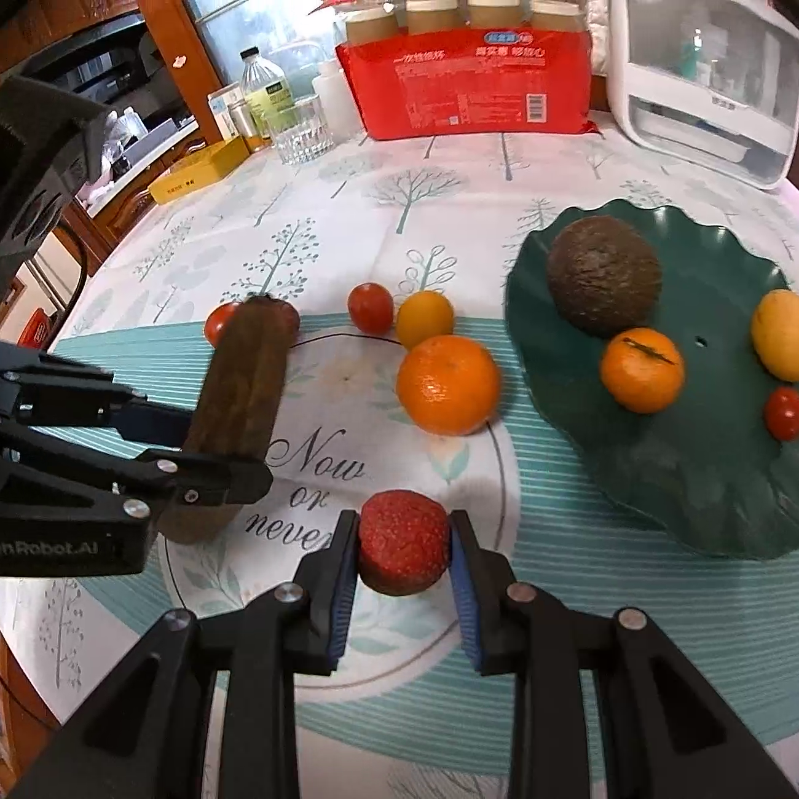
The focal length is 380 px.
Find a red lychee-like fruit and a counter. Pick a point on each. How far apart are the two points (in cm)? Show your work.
Red lychee-like fruit: pixel (402, 550), depth ≈ 9.8 cm
Counter: pixel (468, 722), depth ≈ 11.6 cm
Difference in the image plane ≈ 9.2 cm
Depth difference = 11.6 - 9.8 = 1.8 cm
Total distance = √(difference in the image plane² + depth difference²) = √(9.2² + 1.8²) = 9.4 cm
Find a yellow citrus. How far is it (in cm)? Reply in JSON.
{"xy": [424, 318], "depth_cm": 18.2}
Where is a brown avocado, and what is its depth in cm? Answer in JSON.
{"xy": [602, 273], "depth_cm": 13.9}
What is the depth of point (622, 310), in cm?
14.4
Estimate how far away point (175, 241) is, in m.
0.372
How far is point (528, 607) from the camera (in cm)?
7.2
